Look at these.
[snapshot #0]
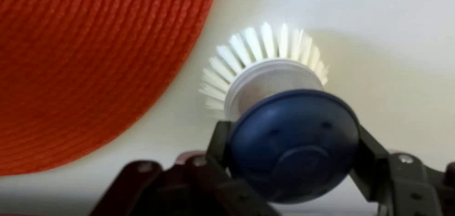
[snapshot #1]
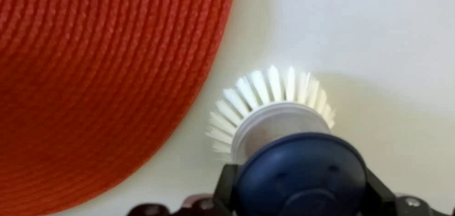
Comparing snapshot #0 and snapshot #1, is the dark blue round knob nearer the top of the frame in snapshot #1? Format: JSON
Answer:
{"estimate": "no"}
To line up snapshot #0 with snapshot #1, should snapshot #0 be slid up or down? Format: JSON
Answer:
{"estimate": "down"}
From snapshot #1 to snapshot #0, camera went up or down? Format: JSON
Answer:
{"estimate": "down"}
